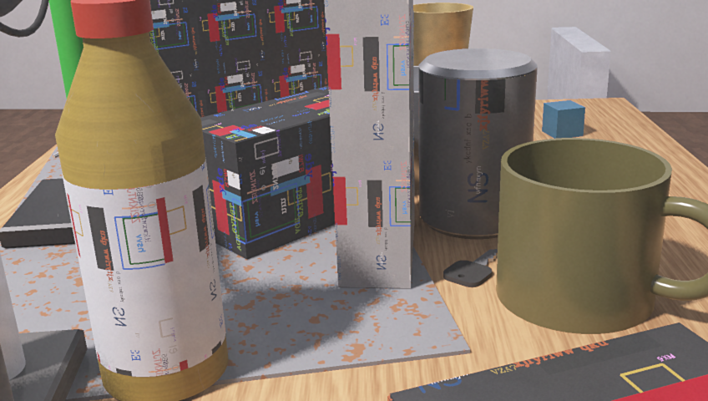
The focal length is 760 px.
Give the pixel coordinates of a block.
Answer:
(563, 119)

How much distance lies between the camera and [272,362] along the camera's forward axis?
36.7cm

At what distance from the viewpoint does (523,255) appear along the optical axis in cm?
38.7

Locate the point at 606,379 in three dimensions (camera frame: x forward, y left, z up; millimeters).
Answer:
(331, -110, -78)

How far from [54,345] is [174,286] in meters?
0.082

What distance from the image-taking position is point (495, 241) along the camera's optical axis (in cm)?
48.8

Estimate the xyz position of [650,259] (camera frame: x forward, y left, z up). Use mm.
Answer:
(379, -148, -29)

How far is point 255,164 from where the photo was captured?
17.93 inches

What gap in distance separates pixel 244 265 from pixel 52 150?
32.5 cm

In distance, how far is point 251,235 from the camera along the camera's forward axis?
0.467 metres

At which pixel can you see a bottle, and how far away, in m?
(140,210), 0.305 m

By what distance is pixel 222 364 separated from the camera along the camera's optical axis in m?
0.358

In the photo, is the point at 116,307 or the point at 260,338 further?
the point at 260,338

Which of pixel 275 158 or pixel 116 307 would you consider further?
pixel 275 158

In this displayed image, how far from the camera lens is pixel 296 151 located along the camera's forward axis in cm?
47.5

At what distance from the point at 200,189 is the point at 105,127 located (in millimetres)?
48

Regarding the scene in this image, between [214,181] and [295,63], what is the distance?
24.8 cm

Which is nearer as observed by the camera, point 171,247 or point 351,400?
point 171,247

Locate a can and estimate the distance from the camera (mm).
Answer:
[470, 134], 462 mm

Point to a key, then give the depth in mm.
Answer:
(471, 271), 445 mm

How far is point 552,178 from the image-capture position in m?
0.439
